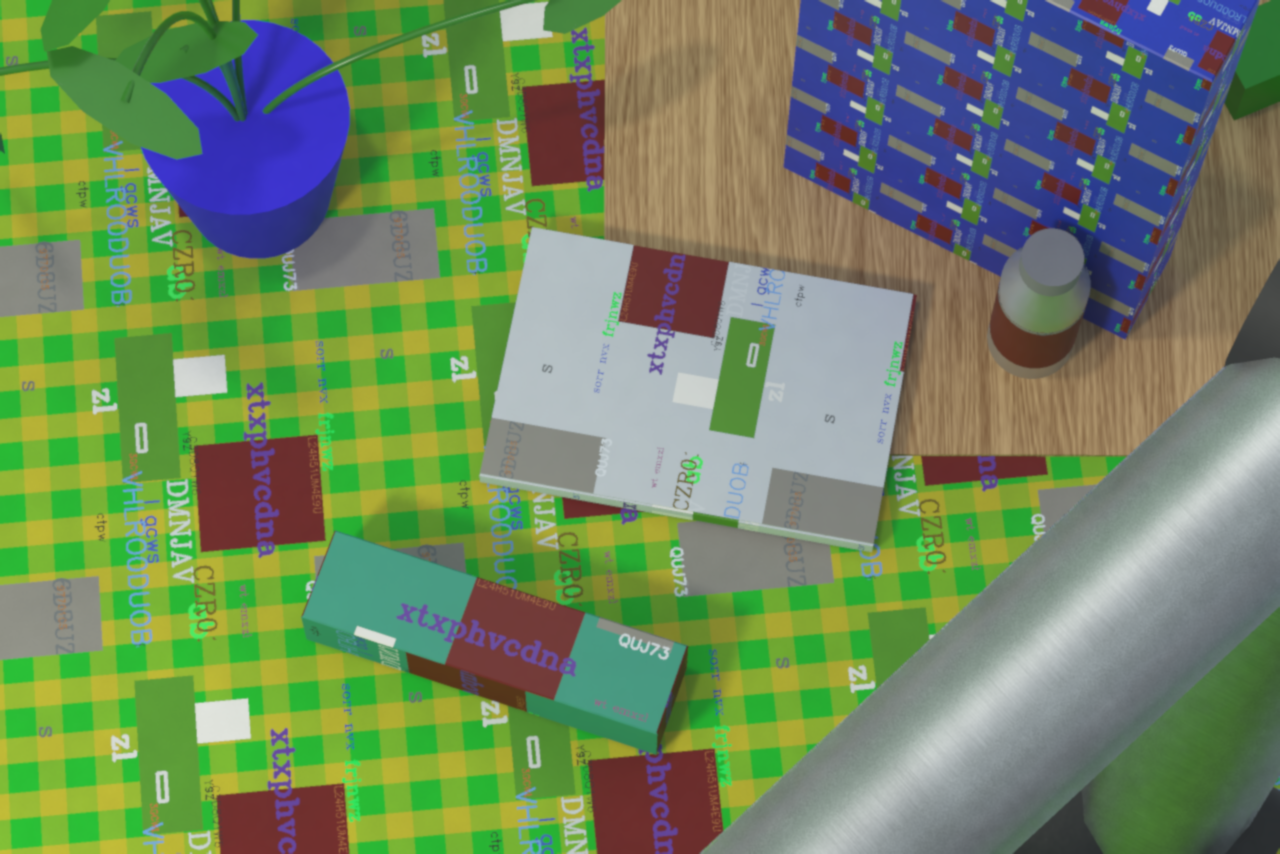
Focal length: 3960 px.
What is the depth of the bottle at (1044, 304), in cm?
193.5
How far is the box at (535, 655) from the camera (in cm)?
192.3
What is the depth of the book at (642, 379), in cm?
198.5
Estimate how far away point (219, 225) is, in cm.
195.2
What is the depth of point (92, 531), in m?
1.966
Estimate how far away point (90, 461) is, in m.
1.979
